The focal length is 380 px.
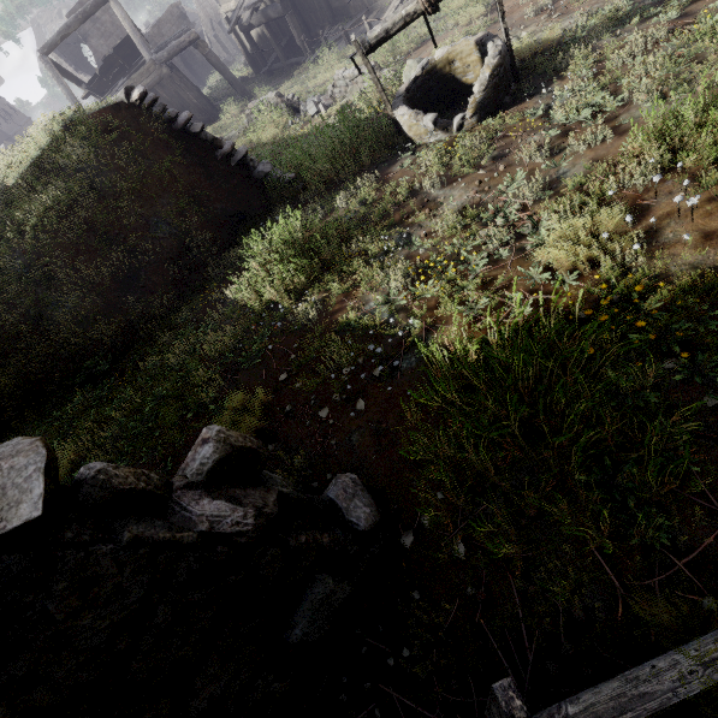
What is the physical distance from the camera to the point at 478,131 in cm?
622

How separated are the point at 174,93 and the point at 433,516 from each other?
24.4 meters

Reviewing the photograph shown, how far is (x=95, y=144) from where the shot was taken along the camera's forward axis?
620cm

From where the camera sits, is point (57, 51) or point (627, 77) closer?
point (627, 77)

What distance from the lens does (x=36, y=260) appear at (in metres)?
6.04

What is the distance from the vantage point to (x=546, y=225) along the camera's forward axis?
4.12 m

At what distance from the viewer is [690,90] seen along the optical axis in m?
4.33

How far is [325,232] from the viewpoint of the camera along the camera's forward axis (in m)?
5.87

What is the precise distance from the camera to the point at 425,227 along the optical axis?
5.14 m

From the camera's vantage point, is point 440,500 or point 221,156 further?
point 221,156

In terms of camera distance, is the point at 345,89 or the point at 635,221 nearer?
the point at 635,221

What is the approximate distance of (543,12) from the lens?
8751 millimetres

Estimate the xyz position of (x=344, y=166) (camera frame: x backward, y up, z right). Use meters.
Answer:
(-7.47, 3.72, -0.28)

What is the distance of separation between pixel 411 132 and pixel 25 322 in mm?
7063

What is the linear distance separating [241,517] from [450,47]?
844cm

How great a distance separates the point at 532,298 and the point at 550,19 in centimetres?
853

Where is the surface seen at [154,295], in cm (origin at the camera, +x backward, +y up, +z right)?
(-640, 106, -341)

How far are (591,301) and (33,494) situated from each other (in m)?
3.73

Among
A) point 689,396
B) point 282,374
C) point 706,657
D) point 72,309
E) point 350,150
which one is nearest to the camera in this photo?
point 706,657

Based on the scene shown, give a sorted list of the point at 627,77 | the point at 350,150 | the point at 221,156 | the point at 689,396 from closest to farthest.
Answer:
the point at 689,396
the point at 627,77
the point at 221,156
the point at 350,150

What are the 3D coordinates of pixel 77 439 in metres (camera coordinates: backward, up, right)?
(-4.83, -1.02, -3.54)

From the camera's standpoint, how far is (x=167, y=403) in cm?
468

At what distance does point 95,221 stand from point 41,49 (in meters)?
23.3
